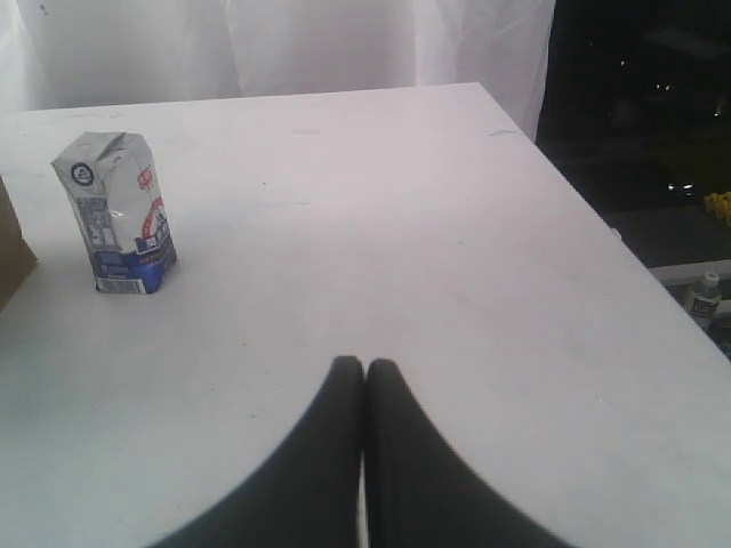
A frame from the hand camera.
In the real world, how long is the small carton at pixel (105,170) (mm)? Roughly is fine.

113

